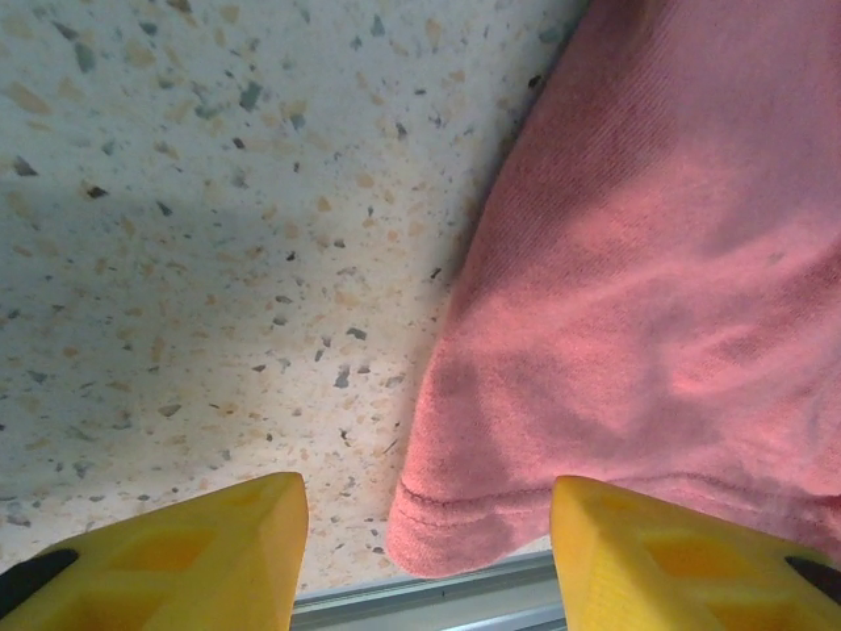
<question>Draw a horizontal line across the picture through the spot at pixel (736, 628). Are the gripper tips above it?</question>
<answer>yes</answer>
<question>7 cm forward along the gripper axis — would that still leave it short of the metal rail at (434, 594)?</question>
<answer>no</answer>
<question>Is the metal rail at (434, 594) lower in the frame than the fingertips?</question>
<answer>yes</answer>
